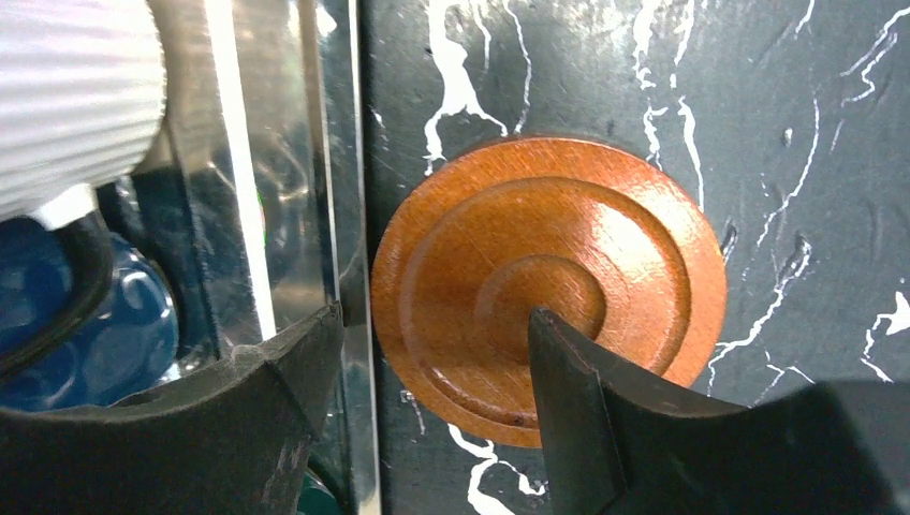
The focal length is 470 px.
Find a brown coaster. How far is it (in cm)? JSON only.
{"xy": [547, 222], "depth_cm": 13.7}
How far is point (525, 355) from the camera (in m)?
0.16
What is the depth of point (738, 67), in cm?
12.2
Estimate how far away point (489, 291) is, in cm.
14.9
